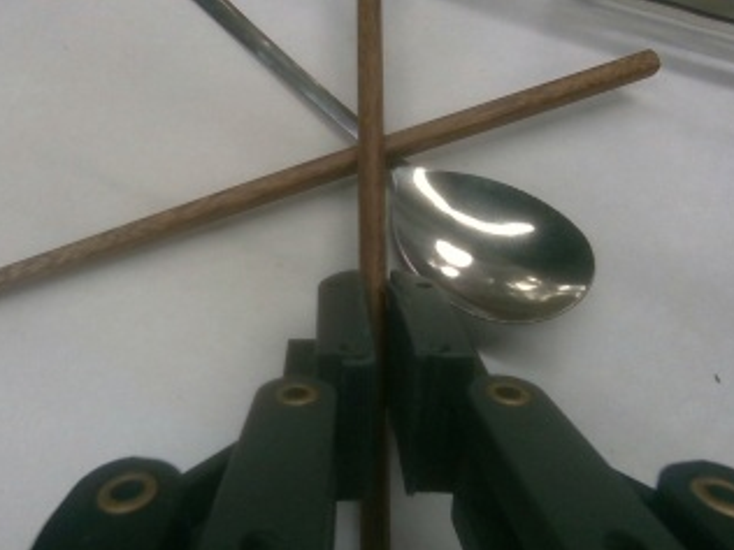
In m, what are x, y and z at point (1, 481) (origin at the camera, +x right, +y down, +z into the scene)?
(-0.074, 0.042, 0.096)

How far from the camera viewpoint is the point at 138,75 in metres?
0.15

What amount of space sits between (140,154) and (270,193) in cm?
4.2

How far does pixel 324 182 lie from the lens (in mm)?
129

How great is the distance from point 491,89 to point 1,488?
0.16m

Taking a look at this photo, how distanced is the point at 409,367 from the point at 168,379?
62 mm

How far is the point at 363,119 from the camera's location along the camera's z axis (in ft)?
0.39

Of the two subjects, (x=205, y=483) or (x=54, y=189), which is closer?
(x=205, y=483)

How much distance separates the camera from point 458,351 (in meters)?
0.07

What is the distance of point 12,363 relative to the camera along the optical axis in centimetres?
10.7

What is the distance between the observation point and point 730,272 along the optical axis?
0.417 feet

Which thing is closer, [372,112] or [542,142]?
[372,112]

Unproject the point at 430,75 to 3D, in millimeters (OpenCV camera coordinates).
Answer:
(19, -61, 155)

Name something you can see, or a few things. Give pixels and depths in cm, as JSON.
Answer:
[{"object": "white bench", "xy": [12, 103], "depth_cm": 14.3}, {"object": "slim brown wooden chopstick", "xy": [370, 126], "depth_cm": 11.8}, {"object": "shiny metal spoon", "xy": [488, 244], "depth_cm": 11.1}]

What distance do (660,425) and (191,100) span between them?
145mm

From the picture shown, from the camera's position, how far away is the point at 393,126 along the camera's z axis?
144mm

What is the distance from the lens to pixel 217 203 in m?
0.12

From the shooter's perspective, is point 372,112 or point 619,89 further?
point 619,89
